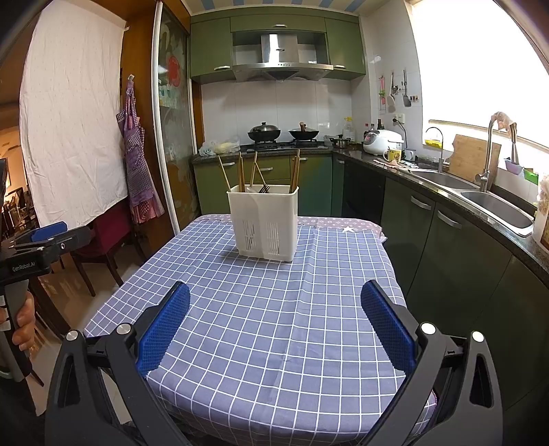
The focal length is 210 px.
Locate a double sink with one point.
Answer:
(480, 196)

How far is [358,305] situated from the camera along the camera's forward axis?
1.086 ft

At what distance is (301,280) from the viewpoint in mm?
406

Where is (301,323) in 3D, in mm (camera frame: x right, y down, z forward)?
(46, 155, 311)

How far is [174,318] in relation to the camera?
9.0 centimetres

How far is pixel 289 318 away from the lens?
323 millimetres

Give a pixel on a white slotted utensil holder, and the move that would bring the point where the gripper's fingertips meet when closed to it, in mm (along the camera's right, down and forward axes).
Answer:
(263, 222), offset (-20, -45, 306)

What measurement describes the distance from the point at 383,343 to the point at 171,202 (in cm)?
146.2

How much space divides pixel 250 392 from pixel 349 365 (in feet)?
0.452

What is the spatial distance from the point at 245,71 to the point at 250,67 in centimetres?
7.0

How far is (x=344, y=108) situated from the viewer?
6.855ft

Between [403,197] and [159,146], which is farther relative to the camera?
[159,146]

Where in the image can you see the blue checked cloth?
(275, 309)

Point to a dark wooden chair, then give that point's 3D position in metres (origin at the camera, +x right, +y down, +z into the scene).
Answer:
(110, 240), at (-1.120, 0.097, 1.143)

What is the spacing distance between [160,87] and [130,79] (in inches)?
9.96

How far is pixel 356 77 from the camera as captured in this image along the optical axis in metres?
1.736

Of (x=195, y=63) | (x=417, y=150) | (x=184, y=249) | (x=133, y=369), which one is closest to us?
(x=133, y=369)

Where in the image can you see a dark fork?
[264,189]

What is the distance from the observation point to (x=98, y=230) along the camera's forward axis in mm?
1017

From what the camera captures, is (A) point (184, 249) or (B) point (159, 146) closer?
(A) point (184, 249)

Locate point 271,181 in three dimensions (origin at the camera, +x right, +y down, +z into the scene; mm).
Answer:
(-10, -407, 1893)

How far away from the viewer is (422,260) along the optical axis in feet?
2.477
